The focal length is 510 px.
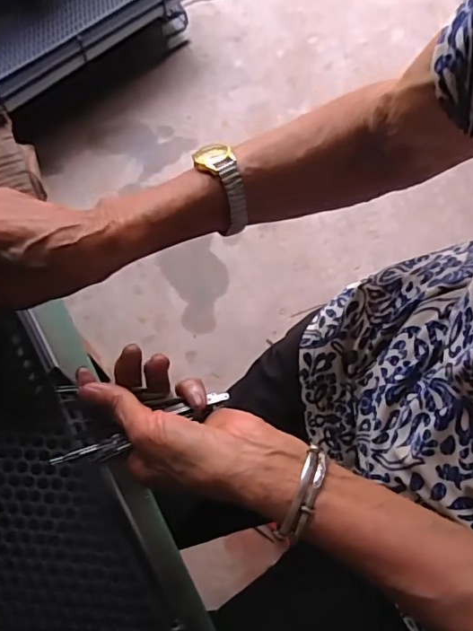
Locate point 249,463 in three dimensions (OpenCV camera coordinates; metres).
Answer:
(0.009, 0.087, 0.271)

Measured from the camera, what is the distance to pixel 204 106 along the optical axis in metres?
1.413

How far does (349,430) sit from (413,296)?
0.129m

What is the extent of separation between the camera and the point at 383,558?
0.253 meters

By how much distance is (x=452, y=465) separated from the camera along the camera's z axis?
33.2 cm

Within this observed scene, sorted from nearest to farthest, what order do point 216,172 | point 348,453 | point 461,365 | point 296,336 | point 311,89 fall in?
point 461,365
point 216,172
point 348,453
point 296,336
point 311,89

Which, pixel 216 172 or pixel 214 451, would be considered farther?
pixel 216 172

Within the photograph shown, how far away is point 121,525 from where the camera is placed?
330mm

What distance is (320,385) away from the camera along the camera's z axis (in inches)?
18.38

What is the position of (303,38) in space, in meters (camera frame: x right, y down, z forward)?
(0.183, -0.665, 1.494)

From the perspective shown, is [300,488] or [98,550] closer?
[300,488]

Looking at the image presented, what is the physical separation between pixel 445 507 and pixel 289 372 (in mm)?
196

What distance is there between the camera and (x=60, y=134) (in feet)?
4.325

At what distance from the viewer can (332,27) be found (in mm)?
1499

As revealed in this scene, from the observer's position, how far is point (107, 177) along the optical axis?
4.327 feet

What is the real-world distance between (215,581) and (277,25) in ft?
4.551

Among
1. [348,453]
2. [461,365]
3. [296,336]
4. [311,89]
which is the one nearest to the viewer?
[461,365]

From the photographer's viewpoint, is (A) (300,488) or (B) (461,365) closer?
(A) (300,488)

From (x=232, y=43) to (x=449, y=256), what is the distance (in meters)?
1.237

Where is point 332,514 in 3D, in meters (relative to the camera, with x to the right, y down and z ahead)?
(0.054, 0.113, 0.259)

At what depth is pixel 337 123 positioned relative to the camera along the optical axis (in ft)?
1.323

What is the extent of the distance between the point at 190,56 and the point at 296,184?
1.207 metres

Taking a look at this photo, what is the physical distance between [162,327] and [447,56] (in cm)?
87.2
